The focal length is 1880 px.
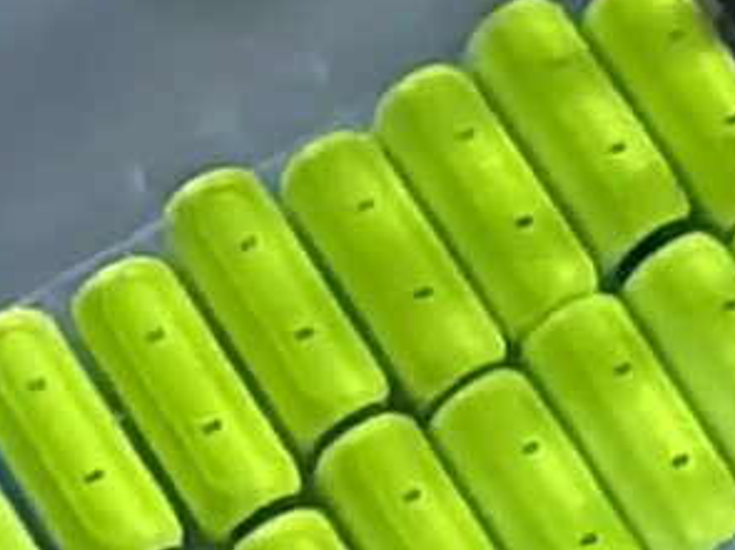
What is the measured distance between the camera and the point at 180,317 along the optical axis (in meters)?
0.504

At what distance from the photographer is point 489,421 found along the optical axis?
49.6 cm

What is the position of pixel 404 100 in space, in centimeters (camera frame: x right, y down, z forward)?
(1.1, -4.8, 52.3)

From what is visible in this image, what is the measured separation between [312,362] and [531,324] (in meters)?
0.059

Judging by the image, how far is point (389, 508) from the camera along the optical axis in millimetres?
490

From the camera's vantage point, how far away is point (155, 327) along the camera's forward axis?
50.4cm

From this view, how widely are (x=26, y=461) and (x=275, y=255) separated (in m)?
0.084

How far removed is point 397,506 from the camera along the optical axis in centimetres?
48.9

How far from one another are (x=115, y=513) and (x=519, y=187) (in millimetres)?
137

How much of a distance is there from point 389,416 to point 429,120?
83 millimetres

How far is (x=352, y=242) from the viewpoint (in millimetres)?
511

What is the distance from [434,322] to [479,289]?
0.023 meters

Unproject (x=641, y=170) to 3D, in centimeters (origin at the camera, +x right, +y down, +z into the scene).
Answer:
(7.5, -2.9, 51.4)

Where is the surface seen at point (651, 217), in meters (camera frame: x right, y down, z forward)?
(0.078, -0.016, 0.514)

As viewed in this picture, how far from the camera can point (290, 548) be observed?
1.597 feet

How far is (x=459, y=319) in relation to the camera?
496 millimetres

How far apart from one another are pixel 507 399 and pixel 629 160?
7.5cm

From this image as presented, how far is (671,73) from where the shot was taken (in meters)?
0.516
